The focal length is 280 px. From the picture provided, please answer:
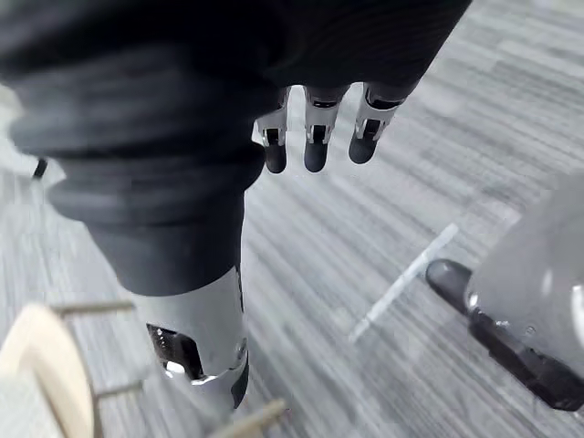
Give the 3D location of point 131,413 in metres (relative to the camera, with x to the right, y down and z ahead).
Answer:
(-0.486, 0.587, 0.870)

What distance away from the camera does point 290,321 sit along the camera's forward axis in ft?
2.14

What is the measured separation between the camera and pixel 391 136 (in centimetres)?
62.5

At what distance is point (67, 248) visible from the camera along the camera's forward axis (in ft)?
4.43

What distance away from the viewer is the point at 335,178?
66.8cm

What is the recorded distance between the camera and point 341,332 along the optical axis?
586 mm

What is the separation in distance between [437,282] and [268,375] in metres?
0.43

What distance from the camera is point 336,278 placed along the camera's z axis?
2.022 ft

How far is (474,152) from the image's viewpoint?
539 mm

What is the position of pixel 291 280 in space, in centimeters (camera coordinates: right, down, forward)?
(1.6, 12.6, 67.2)

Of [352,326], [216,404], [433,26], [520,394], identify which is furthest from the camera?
[352,326]

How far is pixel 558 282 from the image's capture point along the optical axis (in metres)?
0.17

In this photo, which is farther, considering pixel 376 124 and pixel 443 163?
pixel 443 163

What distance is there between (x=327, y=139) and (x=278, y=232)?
1.867 ft

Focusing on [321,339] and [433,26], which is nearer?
[433,26]

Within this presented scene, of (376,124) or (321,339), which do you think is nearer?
(376,124)

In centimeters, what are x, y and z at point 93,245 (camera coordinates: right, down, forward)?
(-84.1, 7.0, 121.1)

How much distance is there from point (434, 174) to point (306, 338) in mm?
447

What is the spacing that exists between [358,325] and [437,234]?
24.2cm

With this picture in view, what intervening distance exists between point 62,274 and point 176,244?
165.7 cm

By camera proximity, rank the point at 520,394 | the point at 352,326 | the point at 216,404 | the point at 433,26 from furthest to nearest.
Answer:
the point at 352,326
the point at 520,394
the point at 216,404
the point at 433,26

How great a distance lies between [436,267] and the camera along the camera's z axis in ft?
1.71

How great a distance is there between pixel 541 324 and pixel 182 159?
0.798 feet
